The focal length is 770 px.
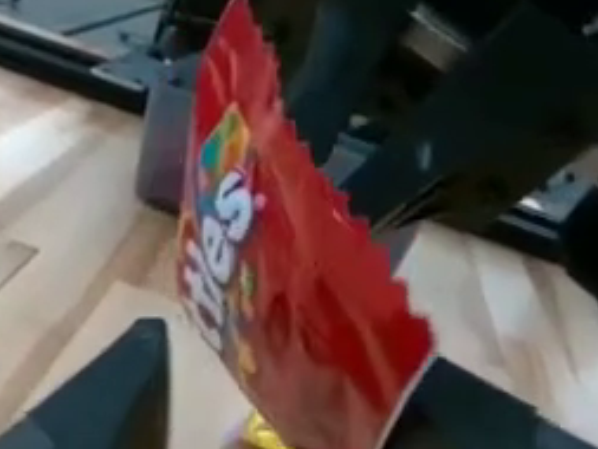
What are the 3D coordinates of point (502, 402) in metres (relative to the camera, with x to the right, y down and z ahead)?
(0.020, 0.018, 0.082)

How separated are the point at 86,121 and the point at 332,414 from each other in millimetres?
538

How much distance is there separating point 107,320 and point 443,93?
9.71 inches

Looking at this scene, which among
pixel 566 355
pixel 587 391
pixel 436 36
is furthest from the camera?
pixel 566 355

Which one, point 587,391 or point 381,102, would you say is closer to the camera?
point 381,102

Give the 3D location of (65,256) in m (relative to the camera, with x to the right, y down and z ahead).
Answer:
(-0.125, 0.017, 0.395)

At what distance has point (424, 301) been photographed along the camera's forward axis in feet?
1.67

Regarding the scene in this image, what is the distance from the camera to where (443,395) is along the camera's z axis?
83 millimetres

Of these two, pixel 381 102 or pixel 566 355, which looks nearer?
pixel 381 102

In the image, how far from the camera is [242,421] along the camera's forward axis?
326mm

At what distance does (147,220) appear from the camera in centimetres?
47.1

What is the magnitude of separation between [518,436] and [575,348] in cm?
47.7

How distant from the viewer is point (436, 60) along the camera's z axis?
0.18 meters

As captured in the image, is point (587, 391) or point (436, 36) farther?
point (587, 391)

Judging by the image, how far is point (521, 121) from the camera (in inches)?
6.06

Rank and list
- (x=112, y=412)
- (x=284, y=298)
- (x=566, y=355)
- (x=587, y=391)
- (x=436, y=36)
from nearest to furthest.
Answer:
1. (x=112, y=412)
2. (x=284, y=298)
3. (x=436, y=36)
4. (x=587, y=391)
5. (x=566, y=355)

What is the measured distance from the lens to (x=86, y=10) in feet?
14.26

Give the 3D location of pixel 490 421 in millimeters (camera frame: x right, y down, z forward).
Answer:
(18, 19, 77)

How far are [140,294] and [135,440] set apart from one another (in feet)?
1.07

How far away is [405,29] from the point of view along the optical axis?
17.8cm

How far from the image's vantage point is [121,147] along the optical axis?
570 mm

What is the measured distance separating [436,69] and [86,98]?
0.52 metres
